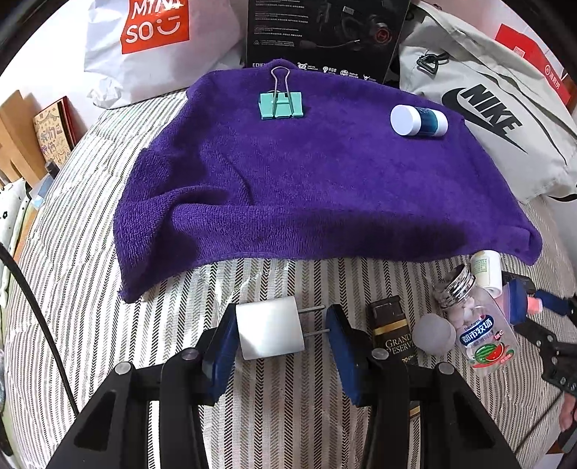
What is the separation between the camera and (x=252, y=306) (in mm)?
99

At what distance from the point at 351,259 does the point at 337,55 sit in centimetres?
29.5

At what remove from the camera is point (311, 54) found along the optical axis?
0.254m

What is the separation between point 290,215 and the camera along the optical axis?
0.112m

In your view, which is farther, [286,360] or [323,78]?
[323,78]

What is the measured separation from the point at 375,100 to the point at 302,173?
163 millimetres

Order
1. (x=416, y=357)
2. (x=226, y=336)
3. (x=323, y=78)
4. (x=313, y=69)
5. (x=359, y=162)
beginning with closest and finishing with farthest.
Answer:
(x=226, y=336), (x=416, y=357), (x=359, y=162), (x=323, y=78), (x=313, y=69)

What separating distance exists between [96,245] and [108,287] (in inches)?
1.62

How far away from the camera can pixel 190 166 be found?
0.146m

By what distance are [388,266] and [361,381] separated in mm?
97

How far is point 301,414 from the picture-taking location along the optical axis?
3.69 inches

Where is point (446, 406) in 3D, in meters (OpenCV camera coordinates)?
(0.048, 0.049, 0.041)

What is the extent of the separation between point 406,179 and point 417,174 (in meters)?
0.019

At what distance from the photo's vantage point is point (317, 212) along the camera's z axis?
0.114m

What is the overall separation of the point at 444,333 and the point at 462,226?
0.227 feet

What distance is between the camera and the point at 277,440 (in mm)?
85

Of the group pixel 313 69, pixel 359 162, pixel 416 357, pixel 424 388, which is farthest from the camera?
pixel 313 69

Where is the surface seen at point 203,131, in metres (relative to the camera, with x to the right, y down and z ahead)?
(-0.071, -0.088, 0.173)

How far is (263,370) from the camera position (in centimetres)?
10.6

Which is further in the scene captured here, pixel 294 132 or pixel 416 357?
pixel 294 132

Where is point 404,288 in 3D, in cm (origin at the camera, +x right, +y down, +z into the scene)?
(7.7, 3.5, 13.6)

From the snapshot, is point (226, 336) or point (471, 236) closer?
point (226, 336)

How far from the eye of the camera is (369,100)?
23.4 centimetres
